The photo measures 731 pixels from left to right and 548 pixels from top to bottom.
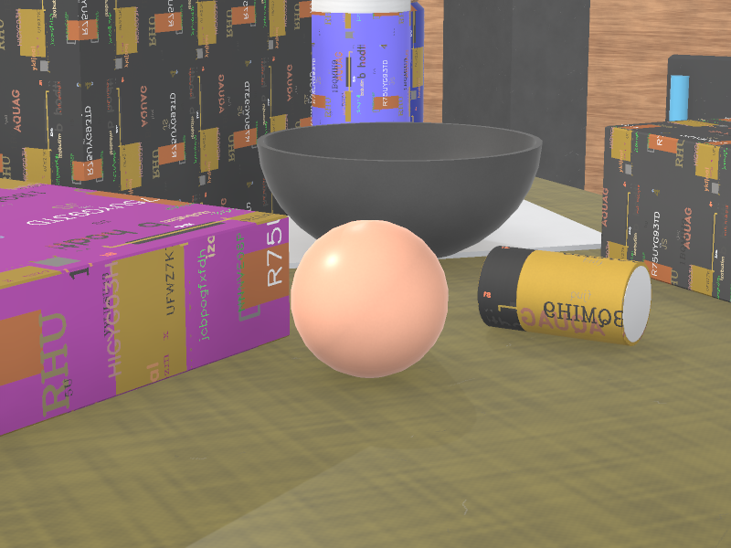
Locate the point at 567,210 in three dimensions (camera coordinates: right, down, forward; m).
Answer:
(0.114, -0.036, 0.920)

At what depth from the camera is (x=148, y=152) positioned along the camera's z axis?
0.775m

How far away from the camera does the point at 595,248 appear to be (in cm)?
81.5

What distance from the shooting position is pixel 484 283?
645mm

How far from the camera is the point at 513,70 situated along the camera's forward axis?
366.8cm

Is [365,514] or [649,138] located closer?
[365,514]

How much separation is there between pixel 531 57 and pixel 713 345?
122.06 inches

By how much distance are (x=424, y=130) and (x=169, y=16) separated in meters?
0.154

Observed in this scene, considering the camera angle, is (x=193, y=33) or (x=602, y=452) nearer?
(x=602, y=452)

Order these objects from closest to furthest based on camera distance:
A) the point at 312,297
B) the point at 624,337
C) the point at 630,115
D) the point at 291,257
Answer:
the point at 312,297 < the point at 624,337 < the point at 291,257 < the point at 630,115

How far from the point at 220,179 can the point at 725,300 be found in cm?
26.8

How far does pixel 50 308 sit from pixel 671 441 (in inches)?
8.08

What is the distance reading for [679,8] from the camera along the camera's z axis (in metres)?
4.235

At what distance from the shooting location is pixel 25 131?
749 mm

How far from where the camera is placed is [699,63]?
2464 millimetres

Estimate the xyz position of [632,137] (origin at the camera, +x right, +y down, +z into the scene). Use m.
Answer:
(0.123, -0.063, 0.749)

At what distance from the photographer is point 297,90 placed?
882 mm

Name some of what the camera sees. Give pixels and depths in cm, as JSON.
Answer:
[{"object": "bowl", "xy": [402, 189], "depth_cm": 72.9}]
